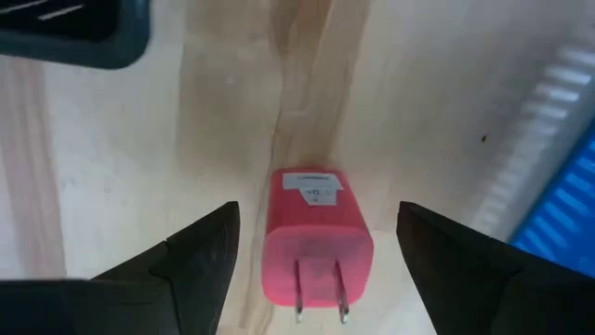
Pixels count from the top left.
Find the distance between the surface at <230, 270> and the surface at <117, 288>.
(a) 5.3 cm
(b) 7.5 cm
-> a
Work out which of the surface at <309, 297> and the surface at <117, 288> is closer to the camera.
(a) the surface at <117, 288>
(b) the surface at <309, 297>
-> a
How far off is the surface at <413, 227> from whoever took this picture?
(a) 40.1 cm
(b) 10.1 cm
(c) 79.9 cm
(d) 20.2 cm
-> b
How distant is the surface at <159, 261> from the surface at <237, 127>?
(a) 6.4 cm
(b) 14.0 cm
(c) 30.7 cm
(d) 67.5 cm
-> a
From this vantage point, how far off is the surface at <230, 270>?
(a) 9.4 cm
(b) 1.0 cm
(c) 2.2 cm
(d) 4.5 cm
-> a
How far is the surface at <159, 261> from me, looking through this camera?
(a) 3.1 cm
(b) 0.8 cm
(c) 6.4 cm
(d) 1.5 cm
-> c
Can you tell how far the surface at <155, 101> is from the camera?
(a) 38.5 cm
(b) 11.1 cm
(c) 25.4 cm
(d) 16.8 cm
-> b
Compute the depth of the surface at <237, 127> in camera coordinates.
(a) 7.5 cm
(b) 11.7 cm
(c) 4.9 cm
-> b
